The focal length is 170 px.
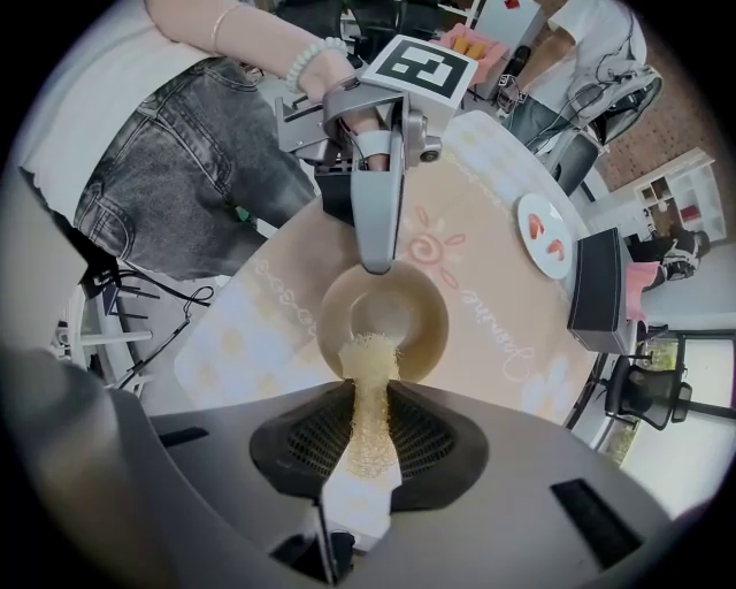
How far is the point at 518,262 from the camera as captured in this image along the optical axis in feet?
0.71

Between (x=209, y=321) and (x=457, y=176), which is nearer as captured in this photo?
(x=209, y=321)

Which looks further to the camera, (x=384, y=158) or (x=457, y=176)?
(x=457, y=176)

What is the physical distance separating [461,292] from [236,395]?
337mm

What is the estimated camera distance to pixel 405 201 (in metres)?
0.21

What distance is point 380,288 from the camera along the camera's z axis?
0.19 metres

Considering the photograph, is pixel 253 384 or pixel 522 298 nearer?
pixel 253 384

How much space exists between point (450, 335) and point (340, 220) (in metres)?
0.20

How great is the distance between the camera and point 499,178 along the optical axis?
228 millimetres

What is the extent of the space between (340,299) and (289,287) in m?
0.08

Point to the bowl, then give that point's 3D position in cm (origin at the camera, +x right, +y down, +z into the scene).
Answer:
(414, 316), at (4.8, 2.2, 18.9)

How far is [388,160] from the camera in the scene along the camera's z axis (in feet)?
0.37

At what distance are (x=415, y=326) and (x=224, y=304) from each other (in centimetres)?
25.0

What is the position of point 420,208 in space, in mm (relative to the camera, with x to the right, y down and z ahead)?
(66, -119, 215)

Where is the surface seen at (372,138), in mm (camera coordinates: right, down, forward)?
(1, -122, 107)

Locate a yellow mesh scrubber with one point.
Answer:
(368,357)

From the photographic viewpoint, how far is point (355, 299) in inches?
7.47

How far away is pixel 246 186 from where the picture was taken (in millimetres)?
297

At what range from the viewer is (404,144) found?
0.11 meters
